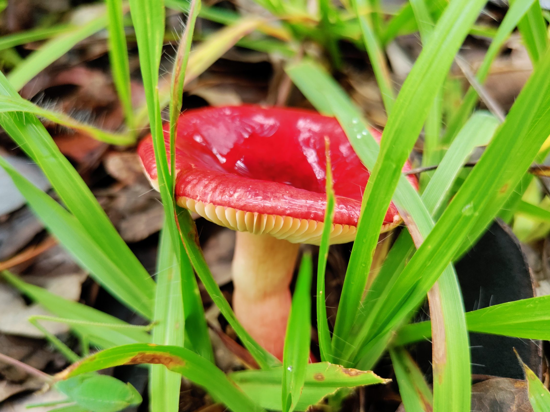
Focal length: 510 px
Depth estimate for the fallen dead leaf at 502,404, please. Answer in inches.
Roughly 3.9 inches from the viewpoint.

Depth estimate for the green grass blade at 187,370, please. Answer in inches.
Roughly 3.5 inches from the viewpoint.

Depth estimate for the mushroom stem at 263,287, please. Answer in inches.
Roughly 5.1 inches from the viewpoint.

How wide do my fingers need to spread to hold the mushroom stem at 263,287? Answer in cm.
Best guess: 1.4 centimetres.

